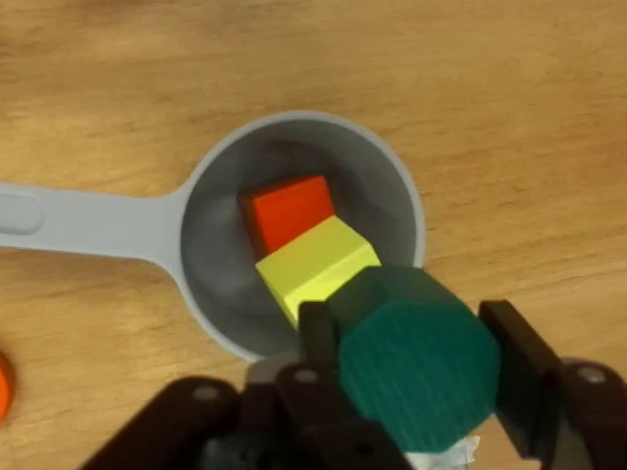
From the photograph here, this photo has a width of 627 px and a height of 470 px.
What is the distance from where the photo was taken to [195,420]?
10.8cm

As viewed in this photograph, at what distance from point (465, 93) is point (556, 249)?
86 mm

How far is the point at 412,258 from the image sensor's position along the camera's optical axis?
0.764ft

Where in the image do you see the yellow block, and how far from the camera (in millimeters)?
(319, 263), 217 millimeters

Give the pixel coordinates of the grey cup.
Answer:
(212,295)

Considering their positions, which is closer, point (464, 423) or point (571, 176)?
point (464, 423)

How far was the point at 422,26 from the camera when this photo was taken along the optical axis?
287mm

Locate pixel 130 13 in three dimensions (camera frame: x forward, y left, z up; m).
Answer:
(0.251, 0.068, 0.083)

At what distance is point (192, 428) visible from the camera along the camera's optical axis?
106mm

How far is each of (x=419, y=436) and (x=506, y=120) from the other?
187 mm

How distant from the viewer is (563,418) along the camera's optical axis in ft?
0.378

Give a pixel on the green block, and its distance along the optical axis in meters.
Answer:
(417,382), 0.156 meters

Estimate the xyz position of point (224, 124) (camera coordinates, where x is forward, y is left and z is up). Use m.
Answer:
(0.266, 0.036, 0.044)

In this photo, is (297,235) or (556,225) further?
(556,225)

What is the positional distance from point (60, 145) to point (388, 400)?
162 mm

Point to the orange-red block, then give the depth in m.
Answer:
[292, 211], 0.241 m

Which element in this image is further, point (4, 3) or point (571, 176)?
point (571, 176)

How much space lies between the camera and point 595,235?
32.4cm

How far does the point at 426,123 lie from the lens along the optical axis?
0.292m

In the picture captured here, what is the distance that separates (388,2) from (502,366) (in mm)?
180

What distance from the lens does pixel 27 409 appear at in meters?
0.255
